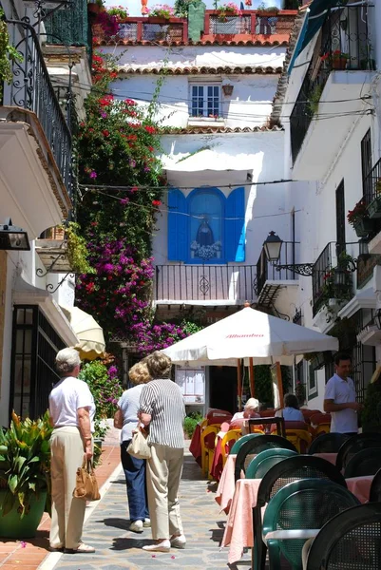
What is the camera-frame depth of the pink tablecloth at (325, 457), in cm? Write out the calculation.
Edge pixels: (312, 455), (337, 456)
Real size parallel to the image plane ≈ 22.3 cm
Size in pixels = √((337 - 312)² + (456 - 455)²) = 25 px
Focal length ≈ 930 px
Distance = focal length · real size / size in pixels = 930 · 22.3 / 25 = 829.6 cm
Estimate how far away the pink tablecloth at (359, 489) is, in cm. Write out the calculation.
Edge pixels: (345, 479), (372, 479)
Real size parallel to the image plane ≈ 18.9 cm
Size in pixels = 372 - 345 = 27 px
Distance = focal length · real size / size in pixels = 930 · 18.9 / 27 = 651.0 cm
